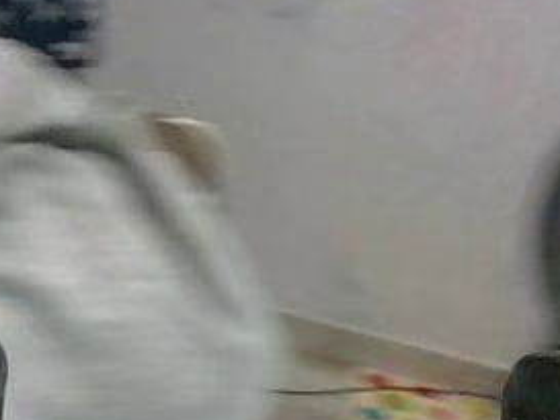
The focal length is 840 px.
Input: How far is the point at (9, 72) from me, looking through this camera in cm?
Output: 28.6 cm
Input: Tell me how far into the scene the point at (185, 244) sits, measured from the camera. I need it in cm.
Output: 29.6 cm
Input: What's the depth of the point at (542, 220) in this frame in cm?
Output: 59.8 cm
